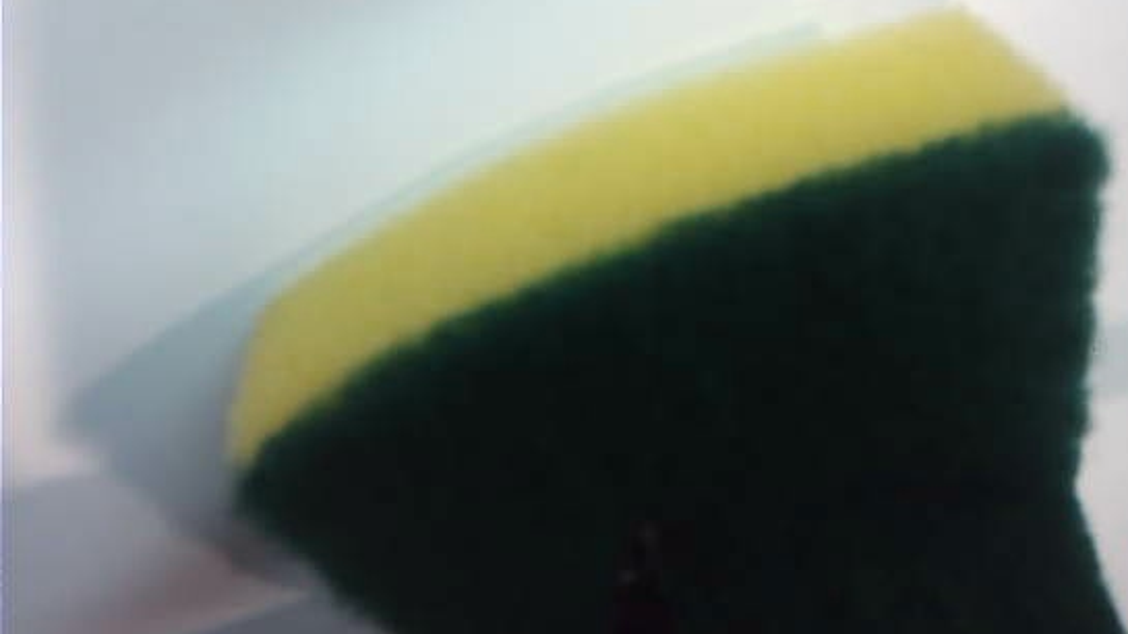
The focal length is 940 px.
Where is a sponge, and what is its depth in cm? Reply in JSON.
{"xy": [760, 322], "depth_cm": 8.7}
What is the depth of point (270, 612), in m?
0.090
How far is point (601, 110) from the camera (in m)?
0.087
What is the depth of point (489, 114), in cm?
8.6
